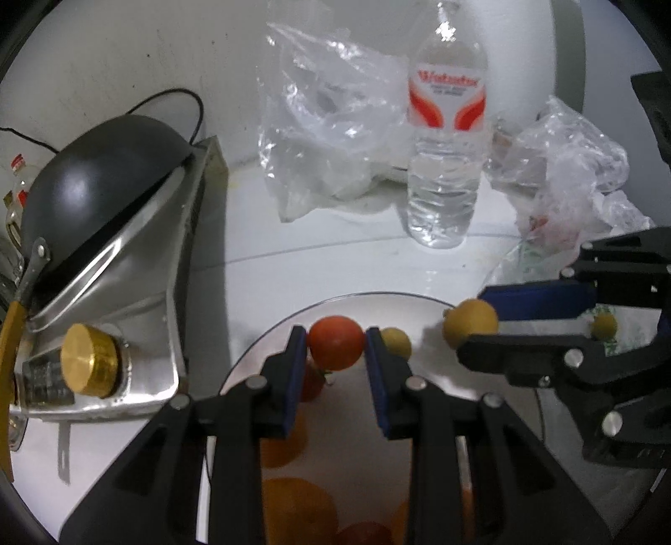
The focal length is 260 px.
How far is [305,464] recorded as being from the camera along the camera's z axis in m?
0.110

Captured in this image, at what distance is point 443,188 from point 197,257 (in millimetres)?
254

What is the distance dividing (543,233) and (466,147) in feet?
0.353

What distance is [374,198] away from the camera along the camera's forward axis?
28.4 centimetres

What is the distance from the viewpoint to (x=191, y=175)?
0.227 meters

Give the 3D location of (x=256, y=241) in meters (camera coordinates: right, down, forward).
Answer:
(-0.081, -0.031, 0.261)

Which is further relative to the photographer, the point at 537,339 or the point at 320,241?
the point at 320,241

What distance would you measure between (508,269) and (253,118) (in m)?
0.448

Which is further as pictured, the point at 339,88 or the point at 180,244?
the point at 339,88

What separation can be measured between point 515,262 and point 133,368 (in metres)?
0.264

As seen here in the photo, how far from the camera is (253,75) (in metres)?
0.328

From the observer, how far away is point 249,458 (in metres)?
0.047

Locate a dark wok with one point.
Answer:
(101, 180)

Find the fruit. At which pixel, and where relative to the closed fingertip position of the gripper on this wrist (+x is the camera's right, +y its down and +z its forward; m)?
[470,324], offset (0.057, -0.013, -0.037)

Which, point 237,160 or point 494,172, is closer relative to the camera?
point 494,172

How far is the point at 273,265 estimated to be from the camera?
232 millimetres

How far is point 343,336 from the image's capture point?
0.112 metres

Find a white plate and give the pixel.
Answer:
(369, 403)

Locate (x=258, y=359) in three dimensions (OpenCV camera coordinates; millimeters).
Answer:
(-43, 51, 137)

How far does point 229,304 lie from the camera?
0.206 meters

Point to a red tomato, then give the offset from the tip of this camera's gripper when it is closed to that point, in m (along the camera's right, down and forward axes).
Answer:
(336, 343), offset (0.001, -0.003, -0.020)
